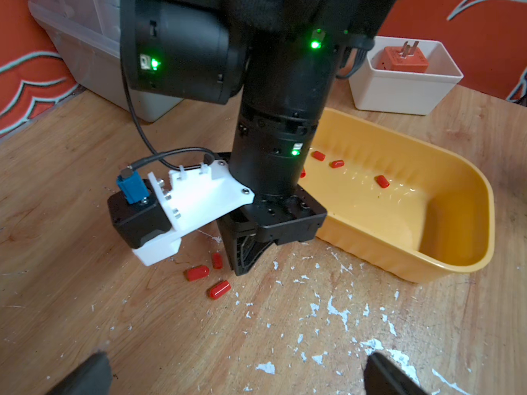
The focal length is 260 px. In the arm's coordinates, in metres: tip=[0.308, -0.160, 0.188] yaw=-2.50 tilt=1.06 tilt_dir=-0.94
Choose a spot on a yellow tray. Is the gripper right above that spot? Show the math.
Yellow tray: at (419, 227)
Going straight down, the gripper lands at: (229, 388)
Gap right in the picture ~ 0.247 m
Gap up in the picture ~ 0.167 m
Picture right, in the arm's axes = (cos(yaw), sin(yaw)) = (cos(-2.50), sin(-2.50)) = (-0.801, -0.598)
Picture up, in the arm's axes = (-sin(yaw), cos(yaw)) = (0.598, -0.801)
Move = gap right * picture right + gap up * picture up = 0.247 * (-0.801, -0.598) + 0.167 * (0.598, -0.801) = (-0.098, -0.281) m
Target = tip + move = (0.308, -0.160) + (-0.098, -0.281) = (0.210, -0.441) m
Distance to move = sqrt((-0.098)**2 + (-0.281)**2) = 0.298 m
Lined up (within 0.02 m)? 0.298 >= 0.02, so no
